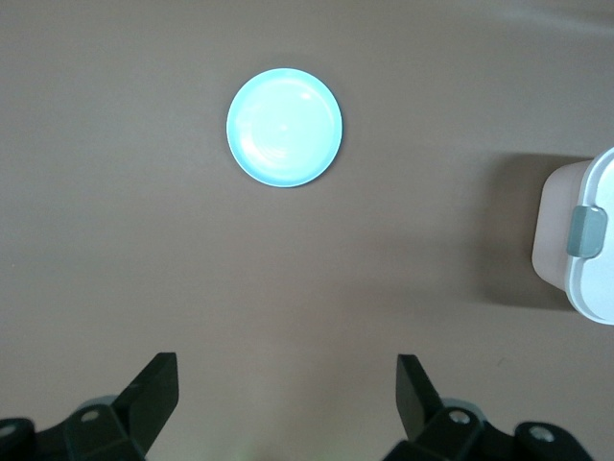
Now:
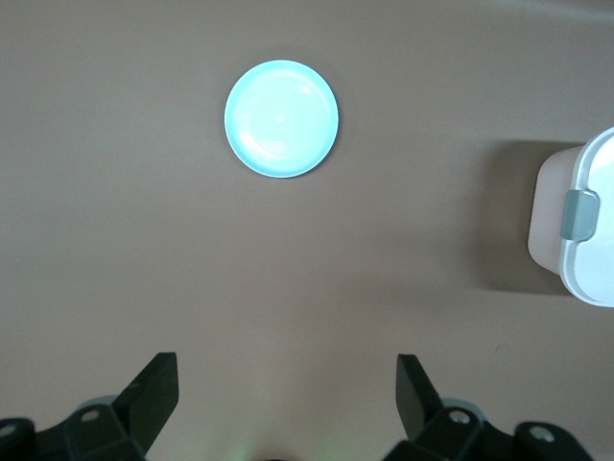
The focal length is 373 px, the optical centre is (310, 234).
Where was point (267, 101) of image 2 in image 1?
[270, 109]
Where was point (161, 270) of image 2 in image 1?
[159, 278]
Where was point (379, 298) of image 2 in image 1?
[380, 310]
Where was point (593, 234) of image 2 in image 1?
[600, 252]
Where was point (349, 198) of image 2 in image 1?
[352, 208]
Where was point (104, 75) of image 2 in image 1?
[105, 80]
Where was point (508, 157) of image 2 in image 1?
[513, 169]
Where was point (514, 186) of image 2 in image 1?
[519, 200]
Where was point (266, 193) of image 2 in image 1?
[267, 202]
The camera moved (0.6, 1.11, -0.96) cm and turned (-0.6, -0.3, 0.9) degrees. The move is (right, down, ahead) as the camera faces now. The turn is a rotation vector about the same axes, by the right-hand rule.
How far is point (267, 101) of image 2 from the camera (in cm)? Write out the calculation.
Same point in image 1: (270, 109)
Lens distortion: small
With the camera's turn undone = (270, 109) rotated by (0.6, 0.3, -0.9) degrees = (270, 105)
Disparity in y = 105 − 101 = 4 px, too small to triangulate
Estimated depth ≈ 61.2 cm
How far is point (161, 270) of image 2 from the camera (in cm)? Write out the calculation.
Same point in image 1: (159, 278)
Lens distortion: small
With the camera's turn undone = (159, 278) rotated by (0.6, 0.3, -0.9) degrees = (162, 276)
Disparity in y = 276 − 270 = 6 px, too small to triangulate
Estimated depth ≈ 66.5 cm
